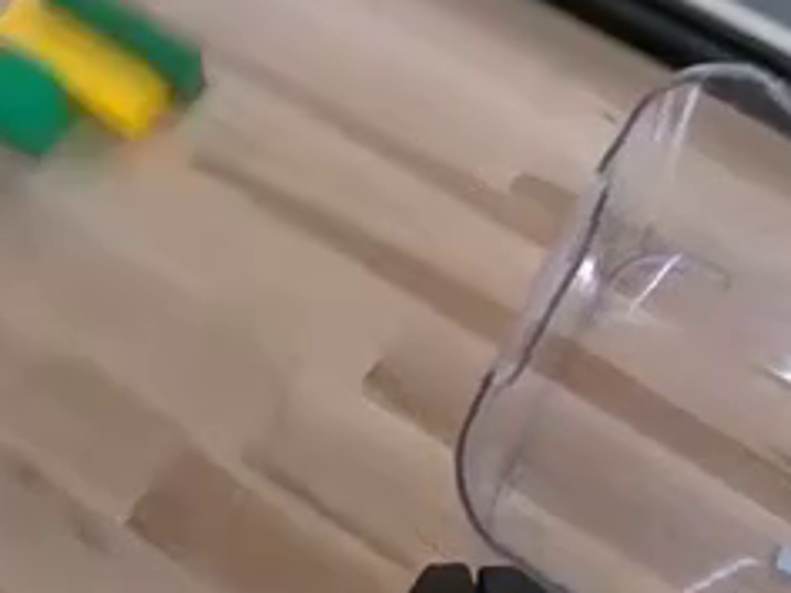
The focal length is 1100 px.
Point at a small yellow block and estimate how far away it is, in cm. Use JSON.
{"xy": [112, 85], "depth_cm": 43.8}
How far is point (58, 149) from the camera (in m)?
0.45
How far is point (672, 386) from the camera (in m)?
0.41
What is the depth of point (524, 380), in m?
0.41
